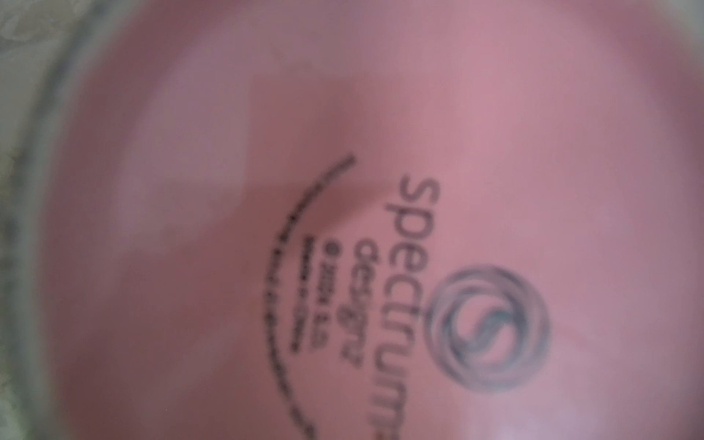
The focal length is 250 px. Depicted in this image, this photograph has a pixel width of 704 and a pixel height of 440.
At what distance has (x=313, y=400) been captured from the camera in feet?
0.316

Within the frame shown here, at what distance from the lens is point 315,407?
0.314ft

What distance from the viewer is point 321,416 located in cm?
6.5

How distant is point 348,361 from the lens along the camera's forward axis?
0.322 feet
